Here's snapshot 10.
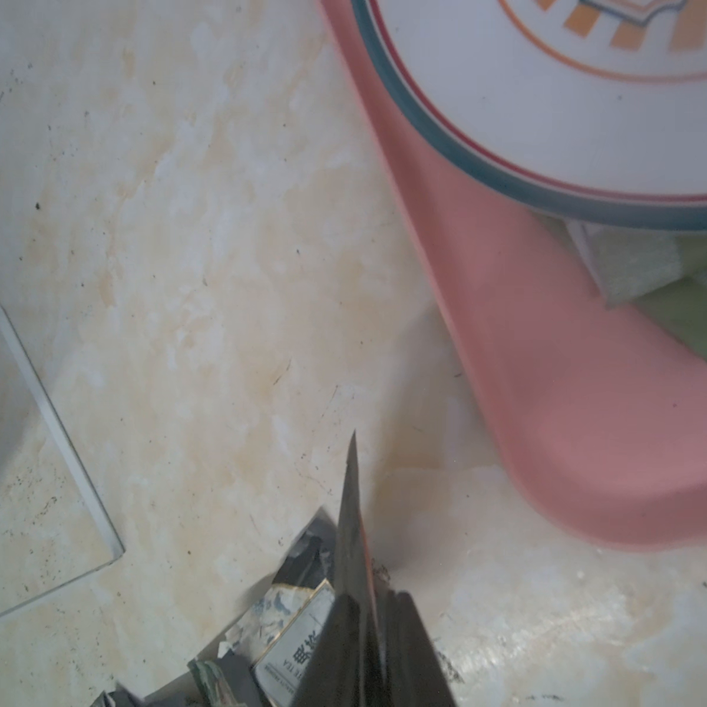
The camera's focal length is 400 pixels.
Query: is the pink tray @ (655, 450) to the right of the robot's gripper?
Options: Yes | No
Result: Yes
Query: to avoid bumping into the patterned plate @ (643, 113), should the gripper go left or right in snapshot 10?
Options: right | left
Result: left
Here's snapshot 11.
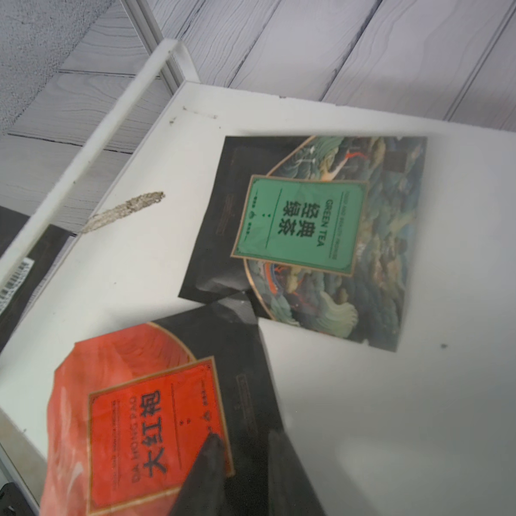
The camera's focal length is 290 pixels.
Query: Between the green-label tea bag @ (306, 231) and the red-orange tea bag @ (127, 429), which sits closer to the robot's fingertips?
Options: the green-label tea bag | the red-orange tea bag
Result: the red-orange tea bag
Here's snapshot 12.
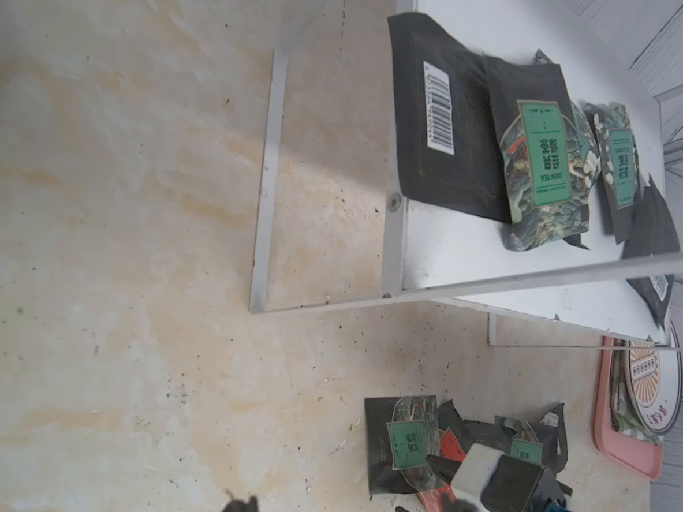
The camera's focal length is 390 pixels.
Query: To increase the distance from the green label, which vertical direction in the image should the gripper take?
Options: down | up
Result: down
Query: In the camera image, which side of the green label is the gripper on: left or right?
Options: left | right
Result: left
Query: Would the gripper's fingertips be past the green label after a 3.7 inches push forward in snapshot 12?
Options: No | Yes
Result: No
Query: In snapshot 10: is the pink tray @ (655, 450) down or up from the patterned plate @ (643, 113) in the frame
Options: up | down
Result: down
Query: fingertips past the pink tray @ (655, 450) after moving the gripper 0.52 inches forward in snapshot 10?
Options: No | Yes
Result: No
